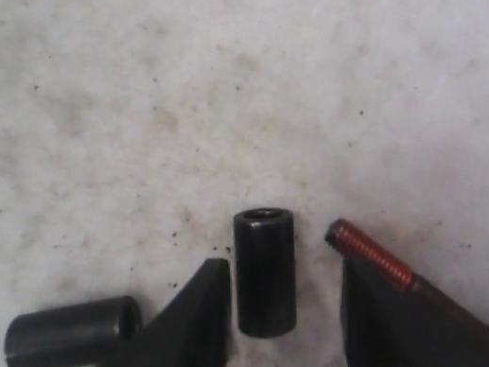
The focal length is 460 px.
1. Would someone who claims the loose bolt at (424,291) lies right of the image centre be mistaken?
no
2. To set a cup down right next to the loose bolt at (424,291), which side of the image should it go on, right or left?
right
